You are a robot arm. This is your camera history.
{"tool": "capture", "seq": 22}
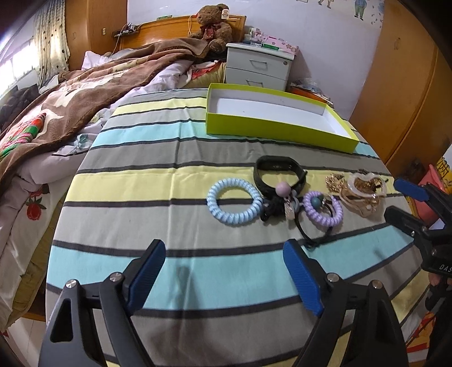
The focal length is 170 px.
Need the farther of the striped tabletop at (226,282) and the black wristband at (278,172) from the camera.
the black wristband
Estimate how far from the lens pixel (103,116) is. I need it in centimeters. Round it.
37cm
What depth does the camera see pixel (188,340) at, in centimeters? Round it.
9cm
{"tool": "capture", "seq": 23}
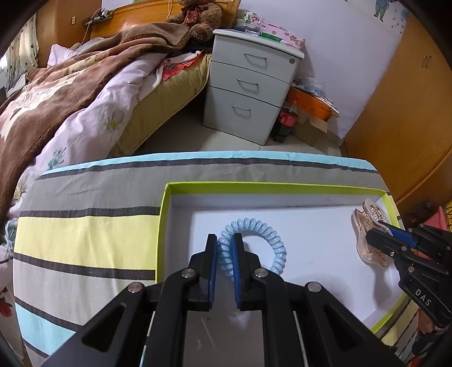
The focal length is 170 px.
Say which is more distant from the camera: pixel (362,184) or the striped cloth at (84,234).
pixel (362,184)
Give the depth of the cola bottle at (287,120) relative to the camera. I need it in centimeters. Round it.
85cm
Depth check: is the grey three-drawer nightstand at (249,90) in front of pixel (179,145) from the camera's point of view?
yes
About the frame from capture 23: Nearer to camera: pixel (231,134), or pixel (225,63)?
pixel (225,63)
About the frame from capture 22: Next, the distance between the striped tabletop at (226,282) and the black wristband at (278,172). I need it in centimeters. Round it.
14cm
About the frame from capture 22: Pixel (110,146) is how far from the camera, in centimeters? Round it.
21cm
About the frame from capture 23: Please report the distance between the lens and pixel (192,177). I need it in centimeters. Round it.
16cm
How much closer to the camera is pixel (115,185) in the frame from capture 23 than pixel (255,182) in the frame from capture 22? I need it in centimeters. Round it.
5cm
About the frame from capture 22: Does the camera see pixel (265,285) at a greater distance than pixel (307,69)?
no
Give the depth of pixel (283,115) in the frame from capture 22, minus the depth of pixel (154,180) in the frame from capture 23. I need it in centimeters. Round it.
15cm
